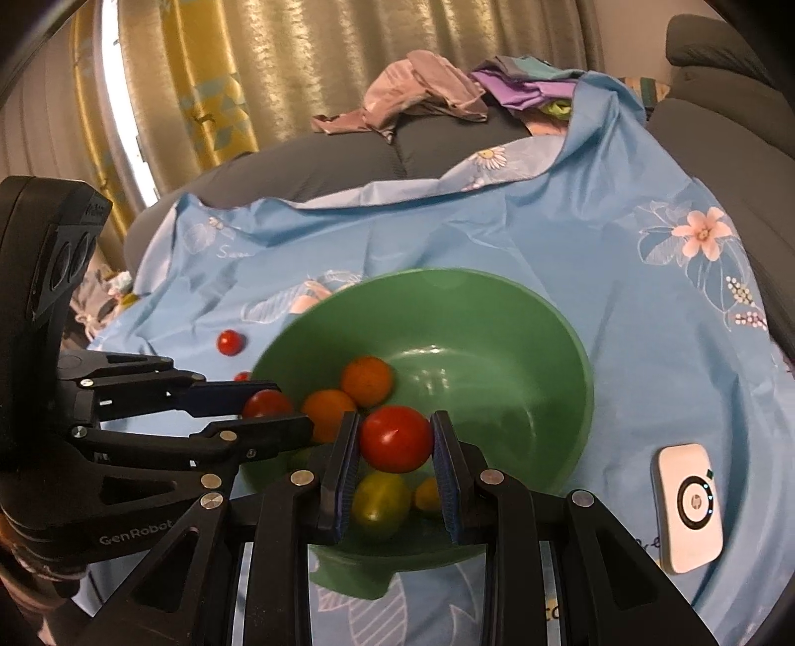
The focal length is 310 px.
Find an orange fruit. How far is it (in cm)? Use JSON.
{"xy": [368, 380], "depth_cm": 22.6}
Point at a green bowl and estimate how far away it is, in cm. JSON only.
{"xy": [476, 346], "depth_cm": 23.6}
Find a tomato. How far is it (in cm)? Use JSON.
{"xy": [396, 438], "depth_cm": 10.2}
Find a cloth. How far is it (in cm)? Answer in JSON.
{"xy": [423, 84], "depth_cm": 42.8}
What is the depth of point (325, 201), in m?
0.533
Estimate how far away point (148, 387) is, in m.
0.108
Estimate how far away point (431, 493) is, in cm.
15.8
